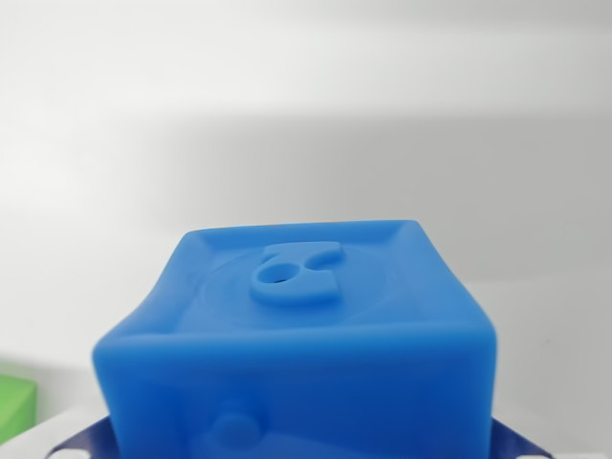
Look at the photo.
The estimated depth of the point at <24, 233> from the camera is 0.187 metres.
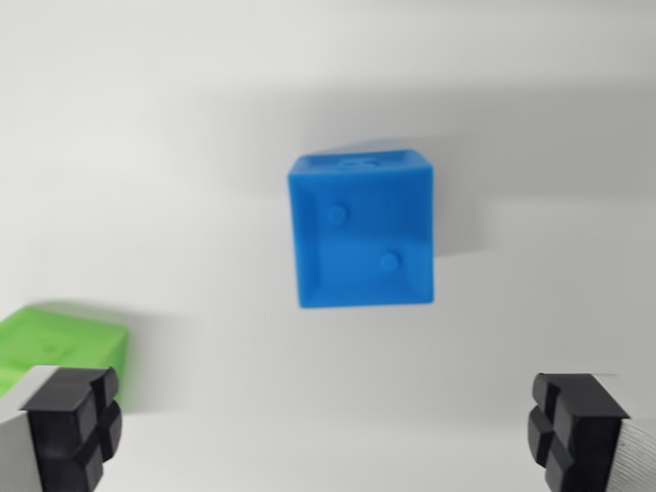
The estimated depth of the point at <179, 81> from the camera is 0.231 metres.
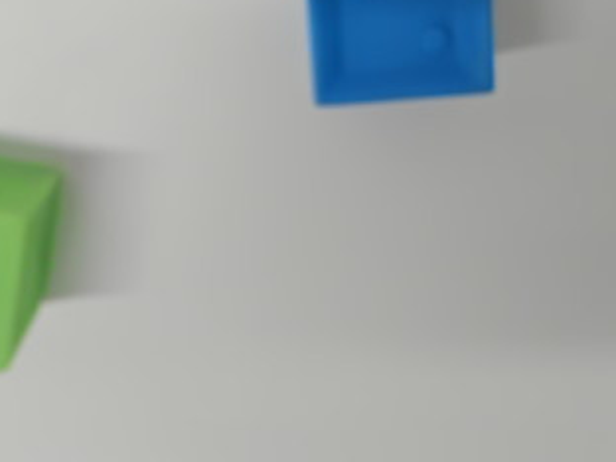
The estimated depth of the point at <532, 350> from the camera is 0.383 metres.
